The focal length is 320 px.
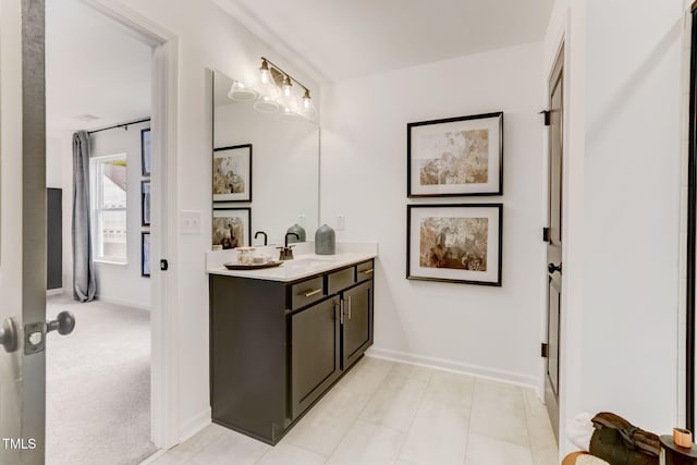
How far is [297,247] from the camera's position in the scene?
2736 millimetres

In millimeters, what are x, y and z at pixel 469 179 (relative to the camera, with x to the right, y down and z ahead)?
(926, -407, 2447)

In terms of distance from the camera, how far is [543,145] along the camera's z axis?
2.20 metres

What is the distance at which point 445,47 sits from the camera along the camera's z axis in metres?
2.38

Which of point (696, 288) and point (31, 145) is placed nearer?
point (31, 145)

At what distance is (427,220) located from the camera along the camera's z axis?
2600mm

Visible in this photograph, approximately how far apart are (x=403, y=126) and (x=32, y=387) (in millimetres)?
2619

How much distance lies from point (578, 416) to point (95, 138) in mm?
5902

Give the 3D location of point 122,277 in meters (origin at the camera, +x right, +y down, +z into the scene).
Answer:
(-3.12, 0.62, 4.43)

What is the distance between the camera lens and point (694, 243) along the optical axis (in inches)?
41.6

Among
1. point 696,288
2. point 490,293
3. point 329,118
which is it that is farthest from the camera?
point 329,118

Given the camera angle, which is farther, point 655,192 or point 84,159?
point 84,159

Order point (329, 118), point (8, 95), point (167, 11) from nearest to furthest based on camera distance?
point (8, 95) → point (167, 11) → point (329, 118)

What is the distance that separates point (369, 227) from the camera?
283 cm

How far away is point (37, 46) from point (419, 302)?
2.55 metres

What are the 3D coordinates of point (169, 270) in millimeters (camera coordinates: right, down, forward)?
(-933, 198, 1670)

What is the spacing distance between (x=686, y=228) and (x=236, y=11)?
243 cm

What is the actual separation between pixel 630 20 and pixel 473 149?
1.32 metres

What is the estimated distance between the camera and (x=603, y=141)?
1.15 meters

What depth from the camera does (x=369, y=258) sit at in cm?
267

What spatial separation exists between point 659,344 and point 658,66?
96cm

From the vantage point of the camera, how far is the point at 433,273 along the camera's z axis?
2.60 m

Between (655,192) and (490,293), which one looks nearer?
(655,192)
